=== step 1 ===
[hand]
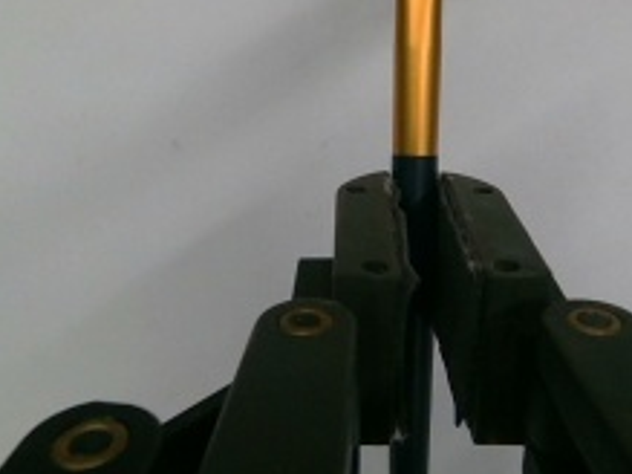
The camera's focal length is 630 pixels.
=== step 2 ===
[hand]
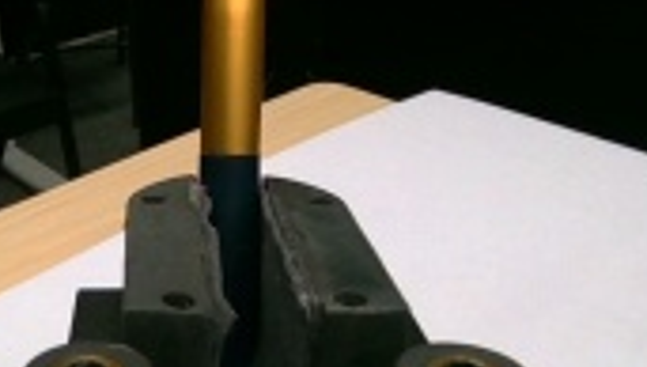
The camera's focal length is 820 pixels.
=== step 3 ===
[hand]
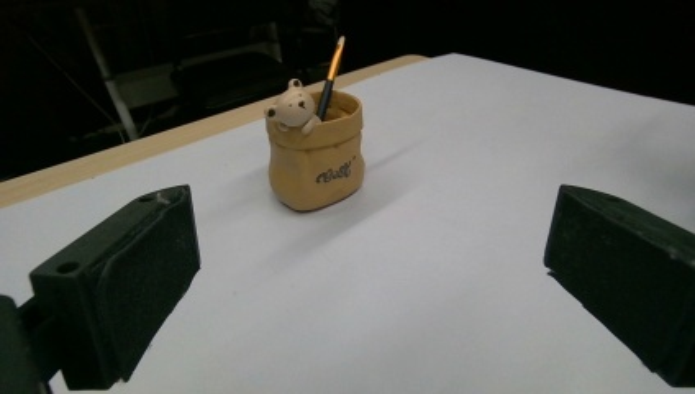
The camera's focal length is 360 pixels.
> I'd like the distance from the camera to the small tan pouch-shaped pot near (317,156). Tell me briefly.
10.7 in from the camera.
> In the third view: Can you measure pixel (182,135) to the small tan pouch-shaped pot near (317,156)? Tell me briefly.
Close to 10.9 in.
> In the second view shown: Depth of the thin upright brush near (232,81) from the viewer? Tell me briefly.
The thin upright brush near (232,81) sits about 3.6 in away.
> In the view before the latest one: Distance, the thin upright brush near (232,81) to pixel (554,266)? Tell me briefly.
14.8 in
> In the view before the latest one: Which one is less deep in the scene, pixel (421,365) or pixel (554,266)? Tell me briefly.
Pixel (421,365) is closer.
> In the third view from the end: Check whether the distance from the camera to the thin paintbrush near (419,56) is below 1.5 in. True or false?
False.
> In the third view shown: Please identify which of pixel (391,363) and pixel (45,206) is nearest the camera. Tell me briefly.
The closer one is pixel (391,363).
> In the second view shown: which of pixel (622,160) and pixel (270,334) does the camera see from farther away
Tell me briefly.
Pixel (622,160), I'd say.
